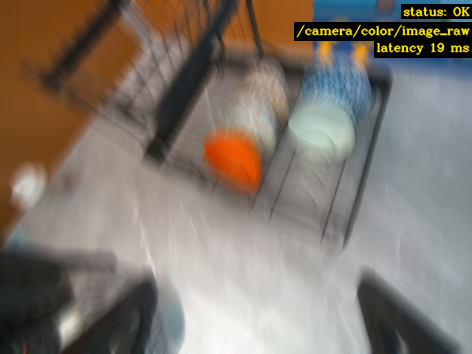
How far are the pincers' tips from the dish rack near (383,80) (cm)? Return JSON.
{"estimate_cm": 38.1}
